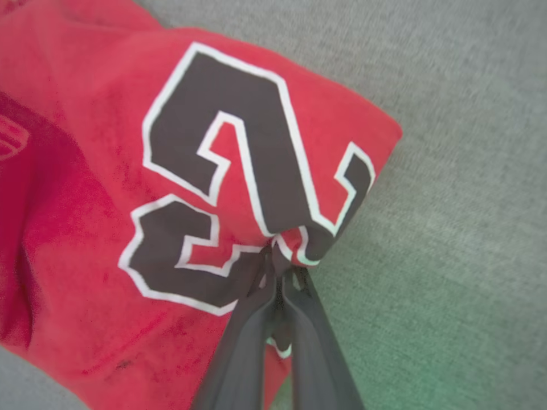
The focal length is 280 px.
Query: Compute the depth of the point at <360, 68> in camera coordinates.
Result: approximately 11.5 cm
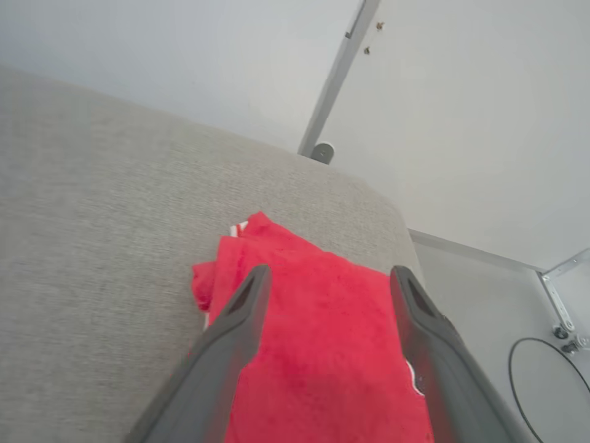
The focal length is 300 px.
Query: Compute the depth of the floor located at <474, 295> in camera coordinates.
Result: approximately 78.5 cm
